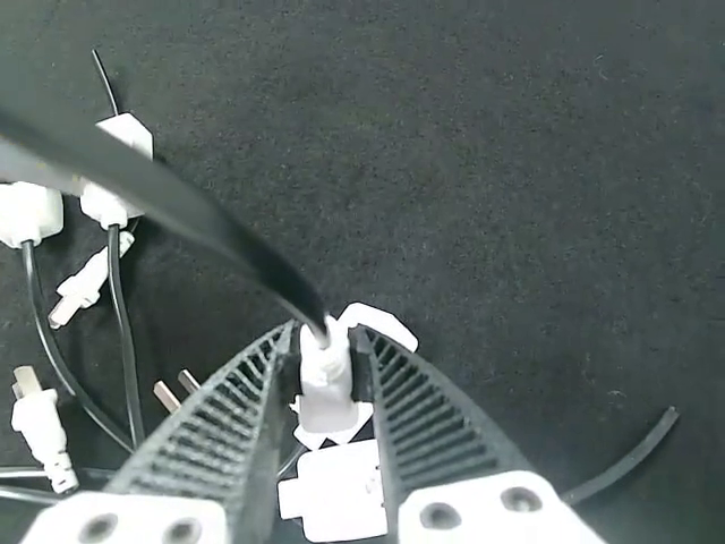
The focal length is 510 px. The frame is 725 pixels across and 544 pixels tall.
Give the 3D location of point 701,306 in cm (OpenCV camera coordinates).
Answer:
(14.2, 1.7, 21.2)

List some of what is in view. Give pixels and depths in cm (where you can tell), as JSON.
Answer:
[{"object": "white plug", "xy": [326, 398], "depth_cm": 12.2}, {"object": "white socket block", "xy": [341, 492], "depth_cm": 18.1}, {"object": "black cable", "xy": [170, 198]}, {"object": "bench", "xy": [510, 169], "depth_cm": 24.9}]

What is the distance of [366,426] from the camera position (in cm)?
19.8

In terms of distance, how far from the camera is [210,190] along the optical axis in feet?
0.853

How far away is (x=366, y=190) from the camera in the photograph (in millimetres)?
252

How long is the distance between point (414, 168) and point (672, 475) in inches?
6.52

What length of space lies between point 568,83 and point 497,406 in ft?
0.569

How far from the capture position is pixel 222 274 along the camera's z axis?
239 mm

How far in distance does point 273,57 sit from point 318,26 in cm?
3.4

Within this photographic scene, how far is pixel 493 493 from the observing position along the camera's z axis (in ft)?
0.253

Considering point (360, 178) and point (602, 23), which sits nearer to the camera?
point (360, 178)

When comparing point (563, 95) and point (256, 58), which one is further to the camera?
point (256, 58)

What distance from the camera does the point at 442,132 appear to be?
0.263m

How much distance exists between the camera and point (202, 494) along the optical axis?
80 millimetres

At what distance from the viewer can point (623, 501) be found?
18.4 cm

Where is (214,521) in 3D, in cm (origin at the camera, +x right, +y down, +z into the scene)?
(-2.0, 3.6, 7.3)

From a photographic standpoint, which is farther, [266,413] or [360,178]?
[360,178]

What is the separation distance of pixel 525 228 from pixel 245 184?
137mm
